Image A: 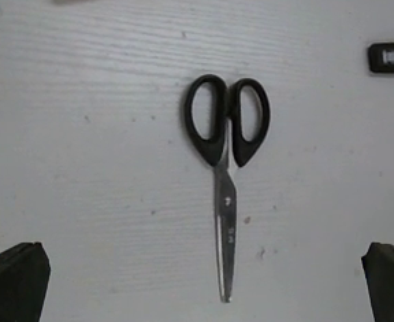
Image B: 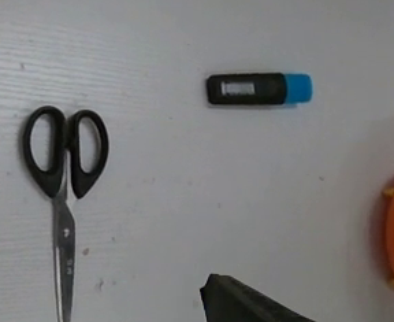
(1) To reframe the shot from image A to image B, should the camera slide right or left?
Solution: Right.
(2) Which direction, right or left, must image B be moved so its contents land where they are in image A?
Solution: Right.
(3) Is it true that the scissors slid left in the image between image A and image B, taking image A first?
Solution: Yes.
